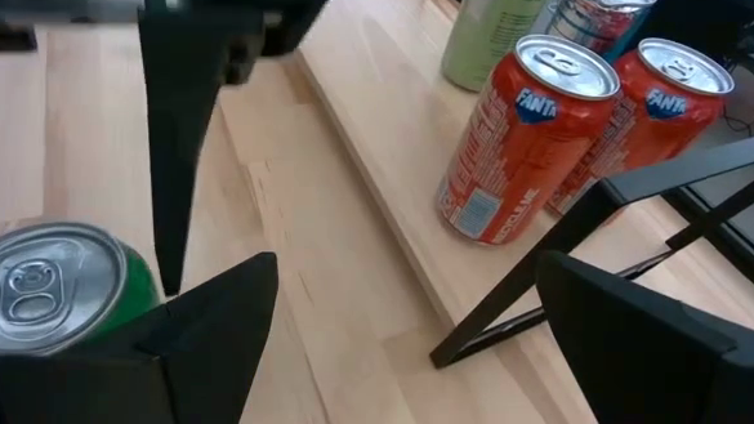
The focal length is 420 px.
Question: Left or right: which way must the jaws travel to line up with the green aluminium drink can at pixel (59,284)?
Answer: From what I can see, left.

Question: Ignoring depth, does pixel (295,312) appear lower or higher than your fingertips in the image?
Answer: In the image, pixel (295,312) appears lower than the fingertips.

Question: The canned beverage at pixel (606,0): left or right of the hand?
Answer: My answer: right.

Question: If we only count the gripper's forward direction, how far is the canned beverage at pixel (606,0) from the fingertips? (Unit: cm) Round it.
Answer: Approx. 20 cm.

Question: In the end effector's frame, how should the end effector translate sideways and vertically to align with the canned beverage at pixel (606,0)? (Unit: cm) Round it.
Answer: Go 14 cm right and 8 cm up.

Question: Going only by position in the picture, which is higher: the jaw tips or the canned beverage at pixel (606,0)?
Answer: In the picture, the canned beverage at pixel (606,0) appears higher than the jaw tips.

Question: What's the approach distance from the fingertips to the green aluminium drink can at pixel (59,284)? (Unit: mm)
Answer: 24 mm from the fingertips.

